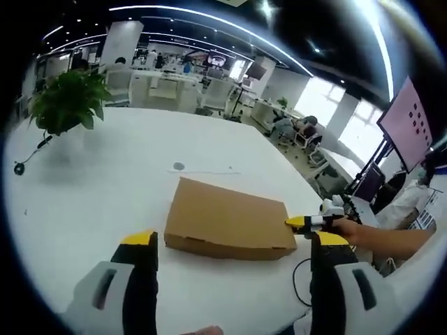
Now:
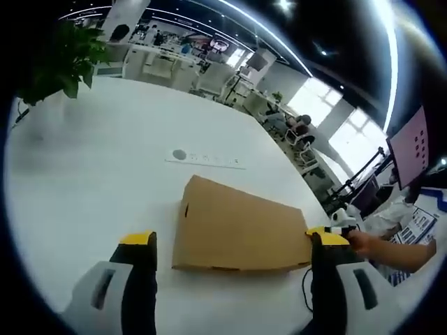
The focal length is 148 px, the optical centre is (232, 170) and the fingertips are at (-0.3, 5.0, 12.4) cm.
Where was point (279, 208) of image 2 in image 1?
[262, 201]
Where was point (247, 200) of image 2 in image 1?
[231, 196]
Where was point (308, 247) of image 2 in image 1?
[290, 234]
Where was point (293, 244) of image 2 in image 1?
[275, 232]
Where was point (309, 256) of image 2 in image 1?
[291, 243]
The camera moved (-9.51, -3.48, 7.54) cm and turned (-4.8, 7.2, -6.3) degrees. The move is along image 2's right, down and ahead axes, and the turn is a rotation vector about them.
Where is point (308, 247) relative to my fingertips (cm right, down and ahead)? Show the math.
Match in image 1: (290, 234)
Lens distortion: too large to triangulate
Depth by eye: about 27.0 cm
Right of the camera: about 17.4 cm
Down from the camera: about 17.6 cm
Offset = (right, down, depth) - fingertips = (17.4, 17.6, 27.0) - (-0.3, 5.0, 12.4) = (17.7, 12.6, 14.6) cm
Between the fingers? no
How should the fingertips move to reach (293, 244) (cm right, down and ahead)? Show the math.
Match in image 1: (275, 232)
Lens distortion: too large to triangulate
Depth by eye: about 25.6 cm
Right of the camera: about 12.6 cm
Down from the camera: about 15.3 cm
Offset = (right, down, depth) - fingertips = (12.6, 15.3, 25.6) - (-0.3, 5.0, 12.4) = (12.9, 10.3, 13.2) cm
Between the fingers? no
